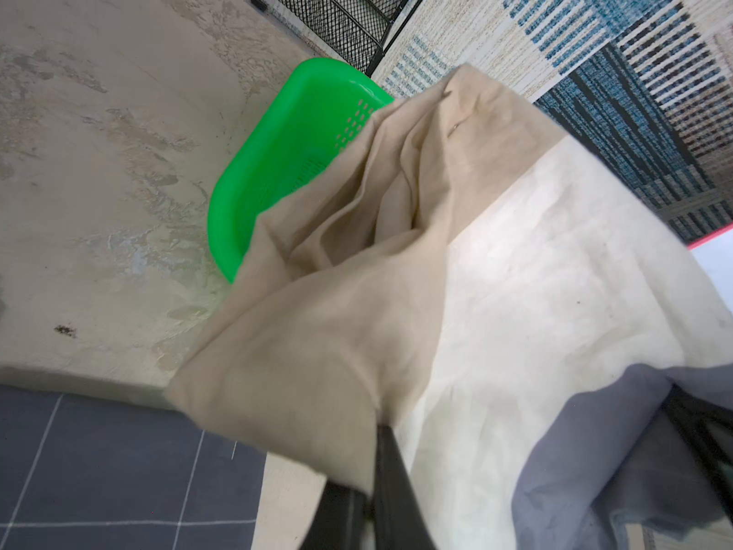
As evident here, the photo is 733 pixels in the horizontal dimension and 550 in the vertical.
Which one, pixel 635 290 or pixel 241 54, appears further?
pixel 241 54

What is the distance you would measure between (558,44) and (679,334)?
39.6 centimetres

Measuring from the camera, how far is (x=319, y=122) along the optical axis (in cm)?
33.4

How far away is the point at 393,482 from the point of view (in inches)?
2.81

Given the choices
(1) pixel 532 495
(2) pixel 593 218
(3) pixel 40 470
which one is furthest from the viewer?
(3) pixel 40 470

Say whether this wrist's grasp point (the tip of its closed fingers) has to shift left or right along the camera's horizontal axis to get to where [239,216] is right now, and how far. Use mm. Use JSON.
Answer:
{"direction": "left", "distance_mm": 95}

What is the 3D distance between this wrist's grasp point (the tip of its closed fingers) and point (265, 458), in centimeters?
20.4

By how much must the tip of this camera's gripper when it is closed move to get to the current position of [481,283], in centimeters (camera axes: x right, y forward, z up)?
(5.5, 5.4, 4.4)

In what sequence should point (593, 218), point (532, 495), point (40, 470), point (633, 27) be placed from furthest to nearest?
point (633, 27), point (40, 470), point (532, 495), point (593, 218)

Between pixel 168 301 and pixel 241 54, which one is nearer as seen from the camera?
pixel 168 301

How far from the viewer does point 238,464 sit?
9.70 inches

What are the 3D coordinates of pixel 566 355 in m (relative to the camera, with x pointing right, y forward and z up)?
(0.108, 0.165, -0.041)

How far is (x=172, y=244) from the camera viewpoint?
0.275 m

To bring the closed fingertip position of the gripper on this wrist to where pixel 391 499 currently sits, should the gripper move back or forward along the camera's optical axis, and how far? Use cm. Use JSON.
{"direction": "back", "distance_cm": 2.9}

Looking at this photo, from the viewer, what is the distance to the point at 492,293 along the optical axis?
0.153 meters

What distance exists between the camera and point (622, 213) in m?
0.142

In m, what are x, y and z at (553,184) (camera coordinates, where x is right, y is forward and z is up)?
(0.088, 0.142, 0.040)

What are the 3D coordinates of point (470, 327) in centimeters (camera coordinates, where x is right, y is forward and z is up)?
(5.2, 15.3, -2.4)

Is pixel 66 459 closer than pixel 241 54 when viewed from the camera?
Yes

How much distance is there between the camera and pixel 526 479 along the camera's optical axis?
0.538 ft

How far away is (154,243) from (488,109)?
27.6 cm

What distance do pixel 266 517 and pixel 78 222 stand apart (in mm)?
268

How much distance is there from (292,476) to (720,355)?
0.296 m

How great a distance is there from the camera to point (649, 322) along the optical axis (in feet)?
0.513

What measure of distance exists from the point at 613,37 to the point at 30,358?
0.644 meters

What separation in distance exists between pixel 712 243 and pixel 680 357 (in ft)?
1.249

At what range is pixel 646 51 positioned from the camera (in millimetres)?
370
